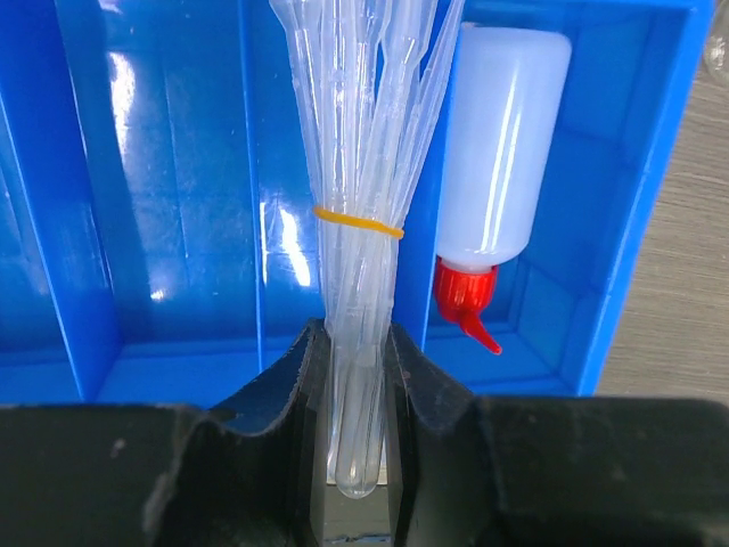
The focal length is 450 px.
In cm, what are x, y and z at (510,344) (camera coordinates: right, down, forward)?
(9.0, 4.3, 27.7)

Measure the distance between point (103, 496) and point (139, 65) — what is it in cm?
22.5

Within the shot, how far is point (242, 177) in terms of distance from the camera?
234 millimetres

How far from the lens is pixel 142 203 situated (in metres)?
0.230

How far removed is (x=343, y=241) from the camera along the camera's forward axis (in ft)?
0.379

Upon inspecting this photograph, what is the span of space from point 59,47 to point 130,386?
0.160 meters

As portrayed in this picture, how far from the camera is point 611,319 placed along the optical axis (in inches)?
8.58

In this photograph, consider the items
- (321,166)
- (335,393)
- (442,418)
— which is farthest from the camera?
(335,393)

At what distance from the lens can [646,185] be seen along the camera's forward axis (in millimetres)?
189

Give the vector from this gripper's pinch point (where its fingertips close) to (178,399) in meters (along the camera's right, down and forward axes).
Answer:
(-0.089, 0.042, 0.069)

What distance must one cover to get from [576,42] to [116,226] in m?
0.245

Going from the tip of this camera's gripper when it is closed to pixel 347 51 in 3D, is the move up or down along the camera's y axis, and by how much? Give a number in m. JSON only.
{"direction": "up", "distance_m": 0.073}

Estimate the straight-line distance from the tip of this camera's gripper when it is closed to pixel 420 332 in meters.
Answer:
0.085

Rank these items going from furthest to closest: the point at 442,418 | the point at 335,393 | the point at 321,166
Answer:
the point at 335,393 → the point at 321,166 → the point at 442,418

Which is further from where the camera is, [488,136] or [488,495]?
[488,136]

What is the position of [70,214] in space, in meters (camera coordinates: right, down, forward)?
(-0.132, -0.027, 0.198)

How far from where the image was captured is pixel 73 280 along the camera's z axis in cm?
20.0

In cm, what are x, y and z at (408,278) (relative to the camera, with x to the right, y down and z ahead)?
(2.3, 0.1, 24.1)

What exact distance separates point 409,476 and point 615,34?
0.204 m

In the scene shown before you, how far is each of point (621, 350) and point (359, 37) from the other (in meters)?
0.330

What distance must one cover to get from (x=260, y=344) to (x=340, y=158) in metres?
0.176

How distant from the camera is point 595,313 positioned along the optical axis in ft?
0.716

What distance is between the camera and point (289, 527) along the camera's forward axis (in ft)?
0.259

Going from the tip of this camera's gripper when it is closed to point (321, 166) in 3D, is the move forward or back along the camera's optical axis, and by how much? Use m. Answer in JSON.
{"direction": "back", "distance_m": 0.037}

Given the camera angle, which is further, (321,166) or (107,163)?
(107,163)

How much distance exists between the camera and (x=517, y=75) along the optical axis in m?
0.185

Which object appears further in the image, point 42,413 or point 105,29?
point 105,29
